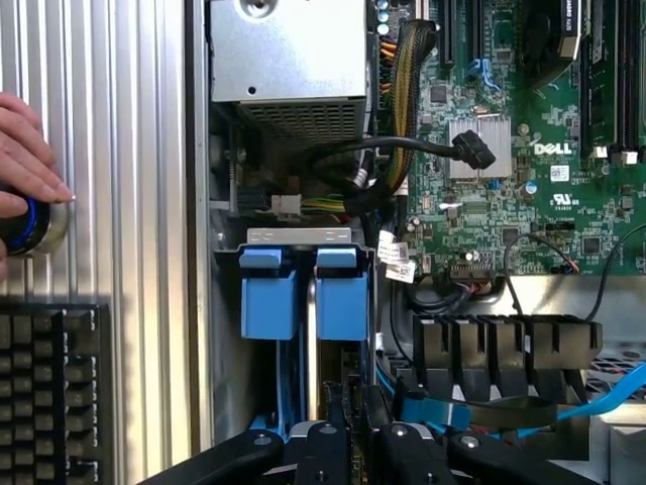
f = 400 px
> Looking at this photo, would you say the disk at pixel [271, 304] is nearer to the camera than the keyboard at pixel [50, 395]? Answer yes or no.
yes
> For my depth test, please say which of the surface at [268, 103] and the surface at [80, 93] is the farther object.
surface at [80, 93]
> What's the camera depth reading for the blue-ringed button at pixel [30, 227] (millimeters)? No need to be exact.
316
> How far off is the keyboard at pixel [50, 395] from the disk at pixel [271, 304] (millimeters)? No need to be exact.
251
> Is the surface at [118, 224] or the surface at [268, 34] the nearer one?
surface at [268, 34]
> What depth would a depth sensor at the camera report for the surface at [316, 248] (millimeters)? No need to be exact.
173
